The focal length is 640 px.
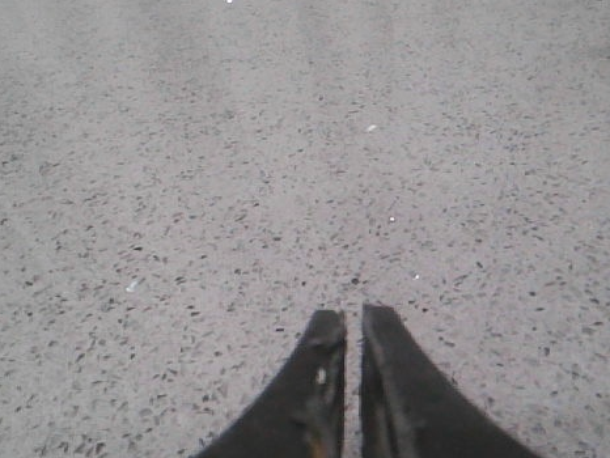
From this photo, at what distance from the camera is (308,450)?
69 millimetres

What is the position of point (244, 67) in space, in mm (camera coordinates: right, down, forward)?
(-32, -84, 336)

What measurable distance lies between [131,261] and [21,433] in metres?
0.06

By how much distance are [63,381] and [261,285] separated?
59 mm

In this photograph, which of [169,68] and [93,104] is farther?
[169,68]

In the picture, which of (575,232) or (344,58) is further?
(344,58)

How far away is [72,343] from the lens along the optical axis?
0.19 m

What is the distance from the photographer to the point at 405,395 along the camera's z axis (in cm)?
8.1

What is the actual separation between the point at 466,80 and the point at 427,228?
4.55 inches

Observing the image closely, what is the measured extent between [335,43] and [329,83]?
0.05 metres

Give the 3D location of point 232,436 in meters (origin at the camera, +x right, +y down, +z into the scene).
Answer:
(-0.008, 0.023, 0.073)

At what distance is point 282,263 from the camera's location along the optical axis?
206 millimetres

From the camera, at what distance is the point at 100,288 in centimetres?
20.7

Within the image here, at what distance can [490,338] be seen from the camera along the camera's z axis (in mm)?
172

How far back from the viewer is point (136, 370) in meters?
0.18

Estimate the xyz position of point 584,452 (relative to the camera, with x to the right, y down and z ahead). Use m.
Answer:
(0.063, 0.050, 0.144)

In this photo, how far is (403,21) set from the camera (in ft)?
1.21

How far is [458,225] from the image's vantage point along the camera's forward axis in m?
0.21

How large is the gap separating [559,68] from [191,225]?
0.624ft

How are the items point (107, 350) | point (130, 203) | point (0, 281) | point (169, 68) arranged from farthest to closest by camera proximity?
point (169, 68) > point (130, 203) > point (0, 281) > point (107, 350)

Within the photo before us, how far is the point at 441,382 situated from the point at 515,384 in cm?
8.5

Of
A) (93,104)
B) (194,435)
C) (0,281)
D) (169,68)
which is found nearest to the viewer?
(194,435)

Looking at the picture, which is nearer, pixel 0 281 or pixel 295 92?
pixel 0 281
